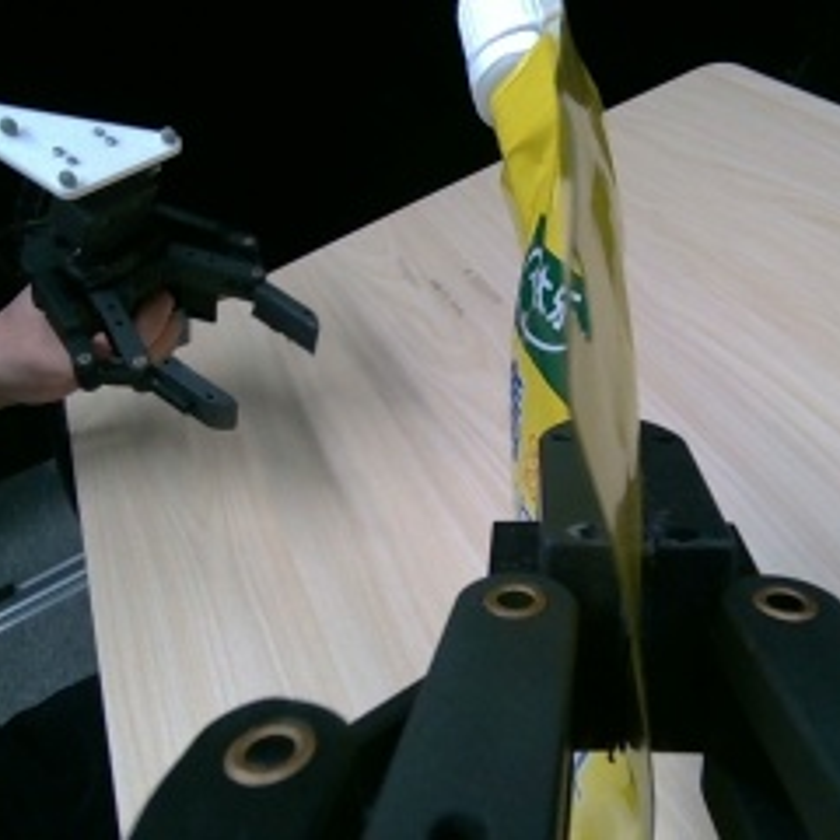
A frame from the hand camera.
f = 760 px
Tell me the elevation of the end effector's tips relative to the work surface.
About 218 millimeters.
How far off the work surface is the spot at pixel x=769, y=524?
About 0 millimeters.
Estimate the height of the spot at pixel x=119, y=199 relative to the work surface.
About 157 millimeters.
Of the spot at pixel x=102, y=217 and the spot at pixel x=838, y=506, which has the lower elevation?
The spot at pixel x=838, y=506.
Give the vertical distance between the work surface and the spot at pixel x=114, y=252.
About 135 millimeters.
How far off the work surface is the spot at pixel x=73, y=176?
About 181 millimeters.
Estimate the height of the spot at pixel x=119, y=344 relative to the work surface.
About 118 millimeters.
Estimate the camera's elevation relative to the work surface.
About 305 millimeters.
